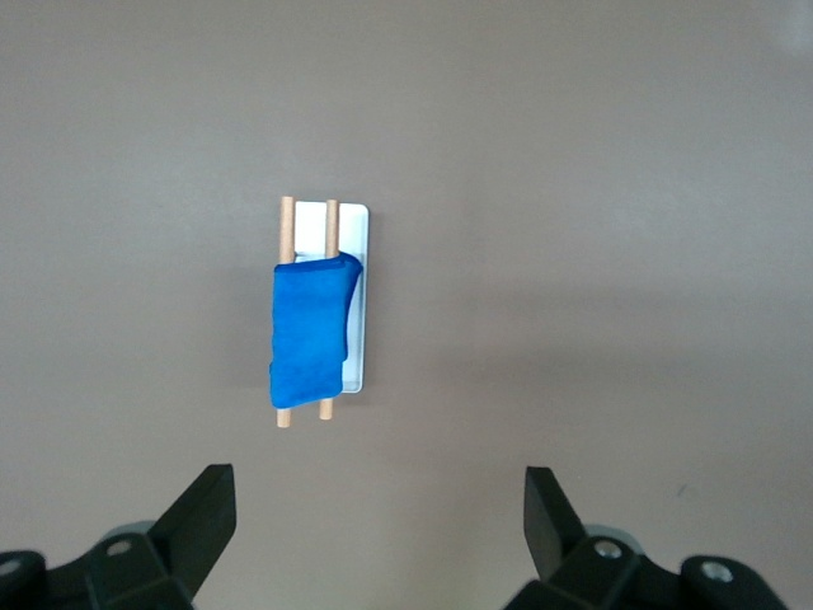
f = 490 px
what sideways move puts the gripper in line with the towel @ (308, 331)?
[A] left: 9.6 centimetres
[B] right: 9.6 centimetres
A
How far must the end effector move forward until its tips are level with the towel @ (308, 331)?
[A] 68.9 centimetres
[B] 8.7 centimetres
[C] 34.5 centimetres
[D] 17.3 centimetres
C
